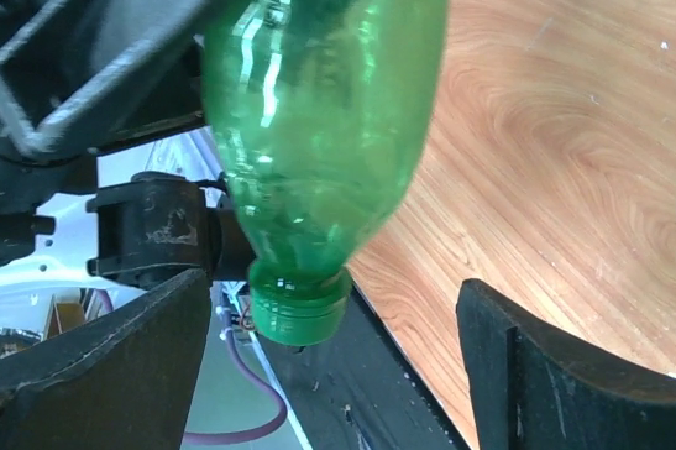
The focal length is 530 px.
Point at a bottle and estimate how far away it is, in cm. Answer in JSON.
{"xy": [326, 33], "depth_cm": 11.1}
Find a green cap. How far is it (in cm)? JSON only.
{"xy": [298, 308], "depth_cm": 15.3}
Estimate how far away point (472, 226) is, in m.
0.330
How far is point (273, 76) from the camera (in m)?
0.115
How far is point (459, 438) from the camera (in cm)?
32.5
